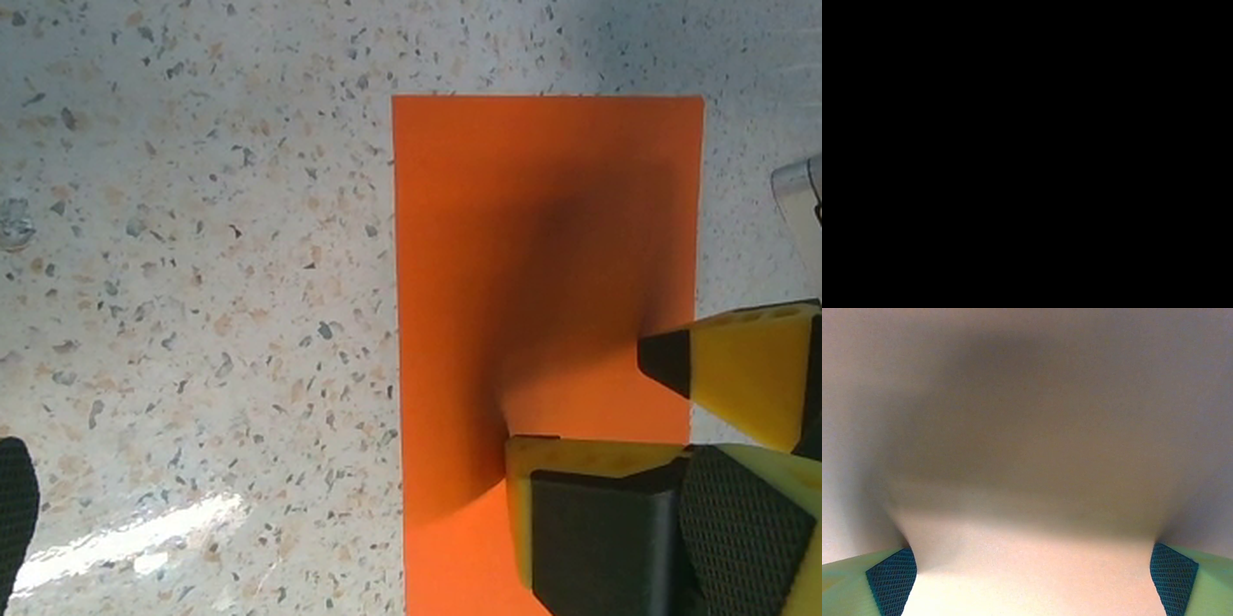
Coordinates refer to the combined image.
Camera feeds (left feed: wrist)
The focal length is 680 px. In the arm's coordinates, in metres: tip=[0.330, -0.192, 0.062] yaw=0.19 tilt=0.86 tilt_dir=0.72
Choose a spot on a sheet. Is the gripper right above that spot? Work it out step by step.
Sheet: pixel (539, 245)
Where the gripper would land: (167, 388)
Offset right in the picture ≈ 0.130 m
Offset up in the picture ≈ 0.019 m
Picture right, in the arm's axes = (cos(yaw), sin(yaw)) = (cos(0.19), sin(0.19)) = (0.982, 0.189)
Picture up, in the arm's axes = (-sin(yaw), cos(yaw)) = (-0.189, 0.982)
Move = offset right × picture right + offset up × picture up = 0.130 × (0.982, 0.189) + 0.019 × (-0.189, 0.982) = (0.124, 0.043) m
New position = tip + move = (0.330, -0.192) + (0.124, 0.043) = (0.454, -0.149) m
Length of the move = √(0.124² + 0.043²) = 0.131 m
Lined up (within 0.02 m)? 0.131 ≥ 0.02, so no
